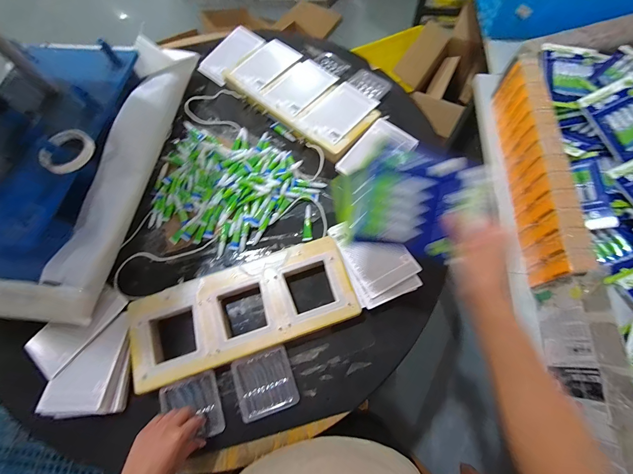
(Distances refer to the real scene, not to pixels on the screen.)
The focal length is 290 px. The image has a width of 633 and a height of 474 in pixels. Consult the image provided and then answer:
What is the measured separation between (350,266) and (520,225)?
373 millimetres

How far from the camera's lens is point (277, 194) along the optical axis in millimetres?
656

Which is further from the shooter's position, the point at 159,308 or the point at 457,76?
the point at 457,76

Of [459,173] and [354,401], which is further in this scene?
[354,401]

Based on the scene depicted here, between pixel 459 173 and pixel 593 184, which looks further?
pixel 593 184

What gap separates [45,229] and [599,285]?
3.177 ft

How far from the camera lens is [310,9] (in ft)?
6.578

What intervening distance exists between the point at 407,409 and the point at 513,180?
999 mm

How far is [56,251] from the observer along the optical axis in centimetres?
55.1

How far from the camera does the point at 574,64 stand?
25.16 inches

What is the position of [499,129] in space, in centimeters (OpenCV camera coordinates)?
(45.3, -26.8, 71.0)

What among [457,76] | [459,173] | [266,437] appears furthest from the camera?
[457,76]

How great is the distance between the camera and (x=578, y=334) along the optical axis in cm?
45.8

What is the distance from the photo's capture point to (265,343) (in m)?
0.532

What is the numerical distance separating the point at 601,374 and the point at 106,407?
783mm

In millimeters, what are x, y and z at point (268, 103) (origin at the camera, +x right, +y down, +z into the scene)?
(-125, -345, 742)

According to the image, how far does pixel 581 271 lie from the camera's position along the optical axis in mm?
467

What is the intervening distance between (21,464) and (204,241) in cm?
81.6

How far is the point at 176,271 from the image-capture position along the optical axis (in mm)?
620

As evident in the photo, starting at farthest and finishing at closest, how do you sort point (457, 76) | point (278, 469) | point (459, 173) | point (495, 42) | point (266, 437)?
point (457, 76) > point (495, 42) > point (266, 437) > point (278, 469) > point (459, 173)

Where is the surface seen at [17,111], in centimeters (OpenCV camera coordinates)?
(-60.2, -25.2, 57.6)

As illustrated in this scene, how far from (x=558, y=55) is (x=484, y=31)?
273 millimetres

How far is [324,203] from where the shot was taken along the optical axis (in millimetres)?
664
